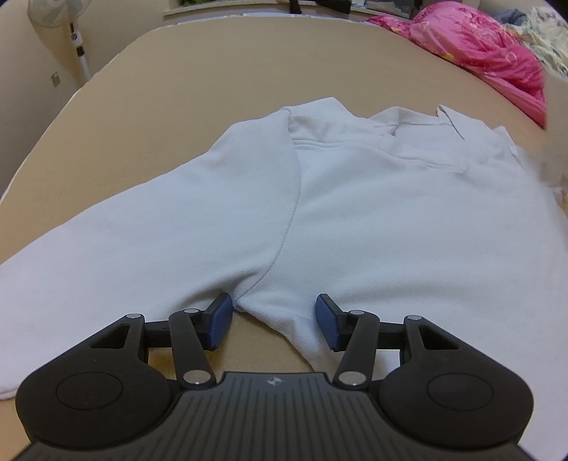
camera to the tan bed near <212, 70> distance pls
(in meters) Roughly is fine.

approximately 0.40 meters

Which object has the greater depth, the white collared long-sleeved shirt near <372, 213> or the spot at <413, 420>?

the white collared long-sleeved shirt near <372, 213>

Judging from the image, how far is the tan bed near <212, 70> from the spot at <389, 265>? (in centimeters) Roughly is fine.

approximately 43 centimeters

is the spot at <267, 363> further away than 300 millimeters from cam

no

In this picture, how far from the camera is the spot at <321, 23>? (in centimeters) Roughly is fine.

approximately 80 centimeters

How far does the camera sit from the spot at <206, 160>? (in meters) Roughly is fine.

approximately 0.23 meters

